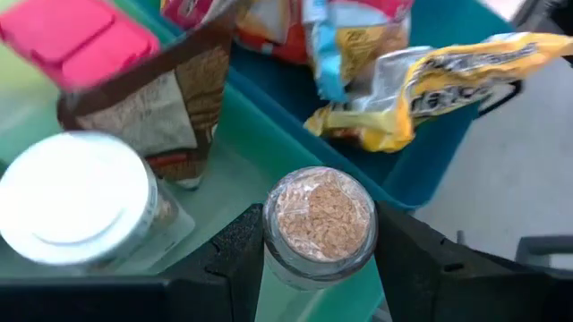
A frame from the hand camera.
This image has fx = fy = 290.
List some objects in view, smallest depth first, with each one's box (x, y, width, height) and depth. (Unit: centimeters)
white lidded jar: [0, 131, 194, 143], 9.8 cm
pink plastic container: [0, 0, 159, 89], 13.1 cm
yellow snack wrapper: [304, 33, 269, 119], 14.1 cm
teal plastic bin: [229, 0, 282, 209], 20.5 cm
green plastic tray: [0, 45, 382, 277], 21.4 cm
red snack packet: [235, 0, 74, 64], 22.4 cm

